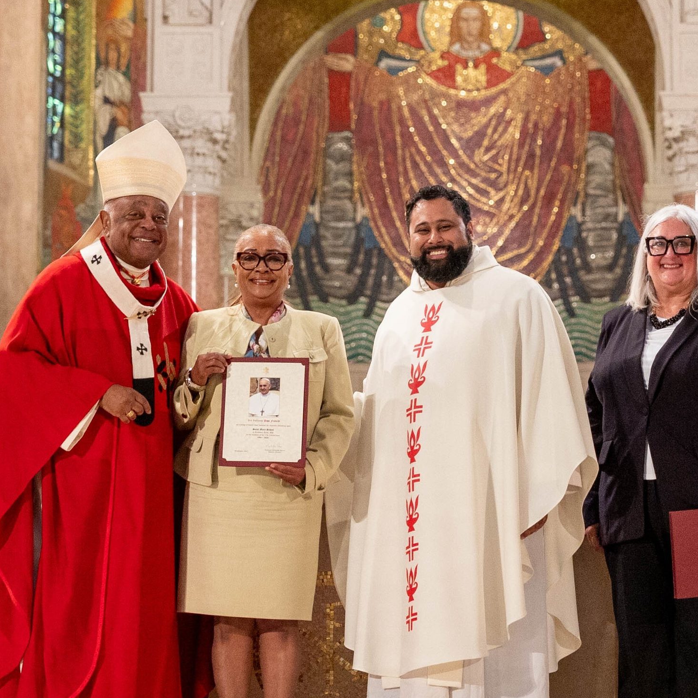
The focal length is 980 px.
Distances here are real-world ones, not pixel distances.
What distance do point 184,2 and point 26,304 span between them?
21.1ft

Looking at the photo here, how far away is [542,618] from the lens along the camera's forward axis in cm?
319

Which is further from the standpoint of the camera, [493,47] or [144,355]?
[493,47]

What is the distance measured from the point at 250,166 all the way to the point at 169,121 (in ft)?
11.2

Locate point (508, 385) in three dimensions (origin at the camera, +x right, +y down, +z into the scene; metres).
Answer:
(0.51, 0.12, 3.15)

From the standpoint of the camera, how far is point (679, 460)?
300 centimetres

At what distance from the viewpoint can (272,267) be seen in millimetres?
3135

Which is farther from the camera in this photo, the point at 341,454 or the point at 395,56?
the point at 395,56

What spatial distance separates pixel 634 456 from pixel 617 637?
82 centimetres

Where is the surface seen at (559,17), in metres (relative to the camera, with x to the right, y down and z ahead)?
(2.52, -3.97, 11.74)

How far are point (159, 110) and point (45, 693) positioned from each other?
21.3 feet

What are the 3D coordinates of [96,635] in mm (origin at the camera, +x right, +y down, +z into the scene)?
(-780, 884, 3018)

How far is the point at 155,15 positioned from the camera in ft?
28.7

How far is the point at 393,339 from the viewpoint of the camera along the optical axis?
337 cm

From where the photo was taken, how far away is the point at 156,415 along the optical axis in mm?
3182

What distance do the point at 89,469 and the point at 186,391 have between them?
0.39m

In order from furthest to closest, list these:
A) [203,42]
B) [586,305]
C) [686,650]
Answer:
[586,305] > [203,42] > [686,650]

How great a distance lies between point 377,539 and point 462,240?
1.03m

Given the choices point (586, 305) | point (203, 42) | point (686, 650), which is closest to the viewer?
point (686, 650)

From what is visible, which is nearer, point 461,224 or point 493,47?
point 461,224

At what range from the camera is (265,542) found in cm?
305

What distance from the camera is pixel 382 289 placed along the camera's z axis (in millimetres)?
12910

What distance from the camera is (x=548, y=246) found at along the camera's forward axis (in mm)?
12908
